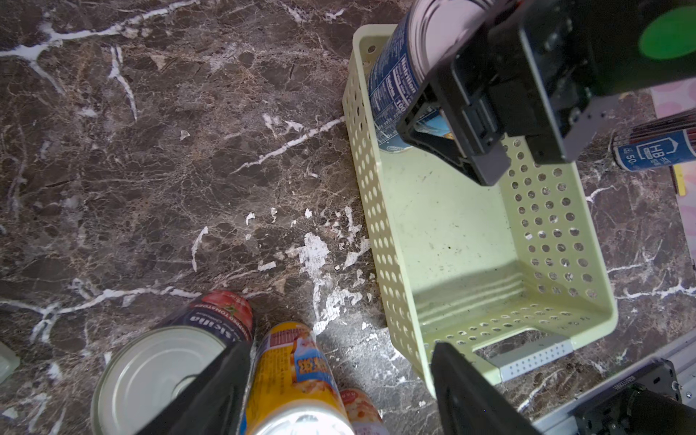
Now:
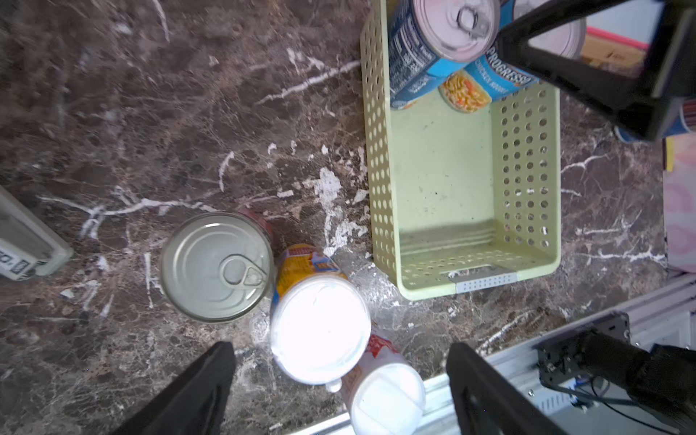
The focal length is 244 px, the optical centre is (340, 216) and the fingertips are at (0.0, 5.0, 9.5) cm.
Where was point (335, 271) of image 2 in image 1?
[319, 380]
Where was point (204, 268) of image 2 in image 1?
[153, 396]
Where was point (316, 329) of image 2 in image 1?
out of view
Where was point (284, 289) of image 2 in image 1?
[250, 424]
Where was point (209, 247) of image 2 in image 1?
[160, 369]
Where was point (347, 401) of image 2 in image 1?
out of view
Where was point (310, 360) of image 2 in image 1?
out of view
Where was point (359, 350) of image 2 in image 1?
out of view
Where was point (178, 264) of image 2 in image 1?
[118, 397]
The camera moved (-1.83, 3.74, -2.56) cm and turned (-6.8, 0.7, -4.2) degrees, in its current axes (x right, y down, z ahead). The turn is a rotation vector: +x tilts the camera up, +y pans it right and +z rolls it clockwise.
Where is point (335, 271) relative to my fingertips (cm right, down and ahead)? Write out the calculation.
Same point in image 1: (319, 380)
Lens distortion: small
With the camera's turn undone = (319, 380) rotated by (6.8, -0.7, 4.2) degrees = (307, 339)
Disparity in y = 339 - 271 = 68 px
Pixels from centre = 339 - 216 = 123 px
Depth = (focal length * move down - pixels from centre * move ahead) / disparity = (244 * 3.74 - 123 * (-2.56)) / 68 = (912.56 - (-314.88)) / 68 = 1227.44 / 68 = 18.1 cm
Right of the camera ~ -0.3 cm
Down from the camera ~ 3.8 cm
From the fingertips = (right, down, depth) - fingertips = (-0.3, 3.8, 18.1) - (0.0, 5.0, 9.5) = (-0.3, -1.2, 8.6) cm
Between the fingers? no
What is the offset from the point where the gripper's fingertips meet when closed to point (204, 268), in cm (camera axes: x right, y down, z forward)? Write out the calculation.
Same point in image 1: (153, 396)
Lens distortion: small
With the camera's turn undone = (153, 396) rotated by (6.8, -0.7, 4.2) degrees = (151, 343)
Disparity in y = 343 - 268 = 75 px
Pixels from centre = 343 - 216 = 127 px
Depth = (focal length * move down - pixels from centre * move ahead) / disparity = (244 * 3.74 - 127 * (-2.56)) / 75 = (912.56 - (-325.12)) / 75 = 1237.68 / 75 = 16.5 cm
Right of the camera ~ -9.2 cm
Down from the camera ~ 3.3 cm
From the fingertips = (right, down, depth) - fingertips = (-9.2, 3.3, 16.5) - (0.0, 5.0, 9.5) = (-9.2, -1.7, 7.0) cm
Between the fingers? no
